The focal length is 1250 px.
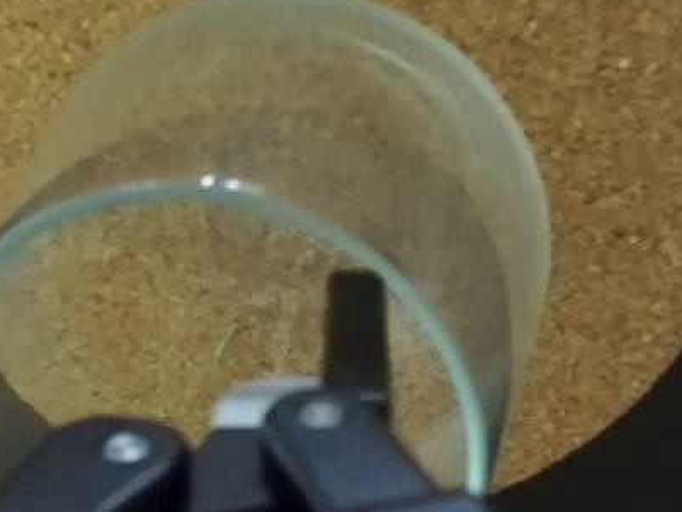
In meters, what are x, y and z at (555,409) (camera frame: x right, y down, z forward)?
(0.046, 0.033, 0.268)

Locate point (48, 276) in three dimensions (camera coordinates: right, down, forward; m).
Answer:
(-0.060, 0.004, 0.256)

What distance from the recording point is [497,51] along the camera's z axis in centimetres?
24.1

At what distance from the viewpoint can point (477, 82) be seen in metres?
0.239

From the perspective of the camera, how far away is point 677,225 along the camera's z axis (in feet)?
0.817

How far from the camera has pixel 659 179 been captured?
24.6cm

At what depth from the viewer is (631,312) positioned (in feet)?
0.845

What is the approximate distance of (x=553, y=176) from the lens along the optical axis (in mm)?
249

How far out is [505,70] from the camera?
24.2 centimetres

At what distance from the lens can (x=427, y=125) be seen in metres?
0.215

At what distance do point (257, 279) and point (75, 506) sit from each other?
139 mm

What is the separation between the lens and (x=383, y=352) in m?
0.141

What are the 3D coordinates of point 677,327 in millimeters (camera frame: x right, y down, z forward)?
(69, 15, 257)
